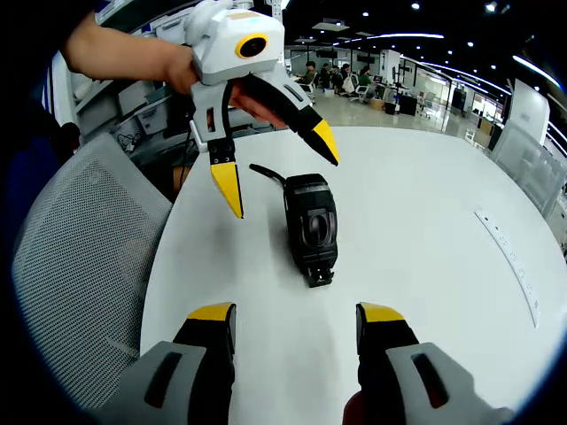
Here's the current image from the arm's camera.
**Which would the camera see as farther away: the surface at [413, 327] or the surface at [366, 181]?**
The surface at [366, 181]

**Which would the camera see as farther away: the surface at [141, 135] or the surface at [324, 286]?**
The surface at [141, 135]

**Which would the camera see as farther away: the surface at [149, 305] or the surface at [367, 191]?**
The surface at [367, 191]

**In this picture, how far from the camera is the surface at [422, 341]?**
4.9 inches

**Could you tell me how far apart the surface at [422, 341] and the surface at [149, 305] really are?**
12.4 inches

